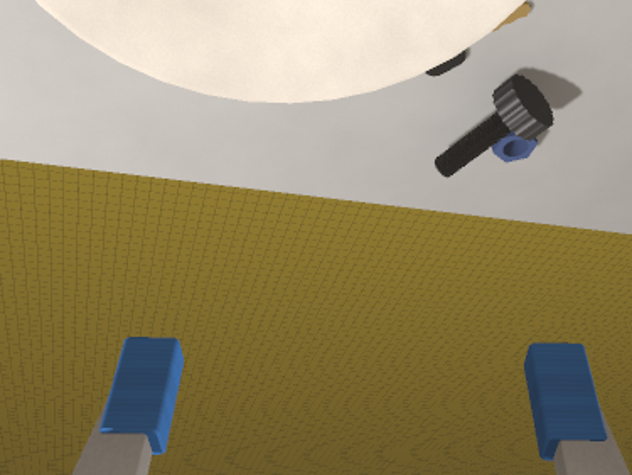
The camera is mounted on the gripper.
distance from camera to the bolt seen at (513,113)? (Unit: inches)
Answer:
The bolt seen at (513,113) is at a depth of 13.3 inches.
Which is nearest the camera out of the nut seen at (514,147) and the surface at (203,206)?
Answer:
Of the nut seen at (514,147) and the surface at (203,206), nearest the camera position is the nut seen at (514,147).
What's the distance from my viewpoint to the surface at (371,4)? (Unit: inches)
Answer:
The camera's distance to the surface at (371,4) comes out to 12.0 inches.
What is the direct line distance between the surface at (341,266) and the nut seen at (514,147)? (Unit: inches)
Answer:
The real-world distance between the surface at (341,266) and the nut seen at (514,147) is approximately 71.5 inches.
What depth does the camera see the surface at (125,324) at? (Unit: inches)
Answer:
The depth of the surface at (125,324) is 94.3 inches.
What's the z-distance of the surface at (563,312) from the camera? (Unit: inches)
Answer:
The surface at (563,312) appears at a camera distance of 98.5 inches.
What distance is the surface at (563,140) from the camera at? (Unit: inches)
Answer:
The surface at (563,140) sits 15.4 inches from the camera.
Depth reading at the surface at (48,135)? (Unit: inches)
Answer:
Along the camera's viewing axis, the surface at (48,135) is 14.5 inches out.
